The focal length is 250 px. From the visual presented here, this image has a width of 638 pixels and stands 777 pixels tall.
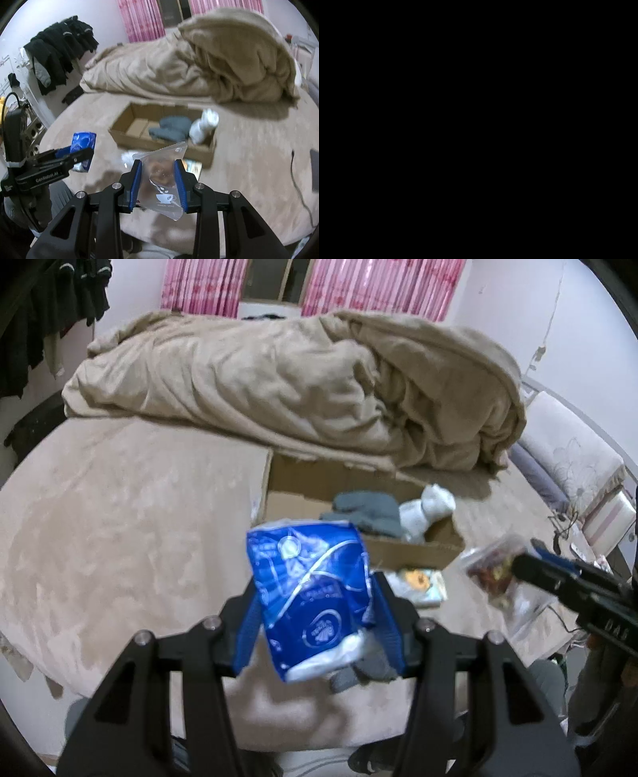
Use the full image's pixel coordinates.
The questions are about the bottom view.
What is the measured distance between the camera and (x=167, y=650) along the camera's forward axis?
6.3 centimetres

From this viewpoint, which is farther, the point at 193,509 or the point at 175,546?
the point at 193,509

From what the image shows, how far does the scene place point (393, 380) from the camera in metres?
0.413

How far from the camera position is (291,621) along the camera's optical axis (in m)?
0.094

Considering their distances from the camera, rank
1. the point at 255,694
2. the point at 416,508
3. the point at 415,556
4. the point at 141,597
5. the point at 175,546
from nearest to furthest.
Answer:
the point at 255,694 < the point at 141,597 < the point at 175,546 < the point at 415,556 < the point at 416,508

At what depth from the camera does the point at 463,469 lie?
0.602 metres

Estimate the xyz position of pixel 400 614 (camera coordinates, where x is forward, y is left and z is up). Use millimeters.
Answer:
(86, -32, -37)

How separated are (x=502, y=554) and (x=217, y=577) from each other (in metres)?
0.258

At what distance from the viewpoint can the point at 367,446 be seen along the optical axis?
0.457m

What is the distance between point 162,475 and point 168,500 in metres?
0.060

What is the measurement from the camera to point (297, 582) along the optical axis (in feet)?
0.327

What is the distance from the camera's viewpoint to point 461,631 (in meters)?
0.257

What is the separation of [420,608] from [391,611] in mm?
223

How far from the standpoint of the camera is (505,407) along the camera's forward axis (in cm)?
34.6

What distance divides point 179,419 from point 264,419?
201 mm

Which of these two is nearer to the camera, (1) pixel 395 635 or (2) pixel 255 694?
(1) pixel 395 635

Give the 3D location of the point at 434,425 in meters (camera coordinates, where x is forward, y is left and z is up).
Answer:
(0.443, -0.241, 0.192)
